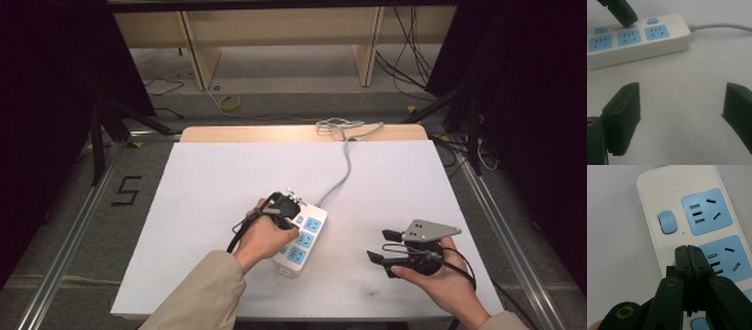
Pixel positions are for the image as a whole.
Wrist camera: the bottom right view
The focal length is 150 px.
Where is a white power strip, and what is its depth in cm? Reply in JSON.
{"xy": [650, 206], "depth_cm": 12.5}
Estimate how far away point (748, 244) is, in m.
0.15
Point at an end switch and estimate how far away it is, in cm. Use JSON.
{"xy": [666, 223], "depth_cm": 12.0}
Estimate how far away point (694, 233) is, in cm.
11.9
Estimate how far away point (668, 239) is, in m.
0.12
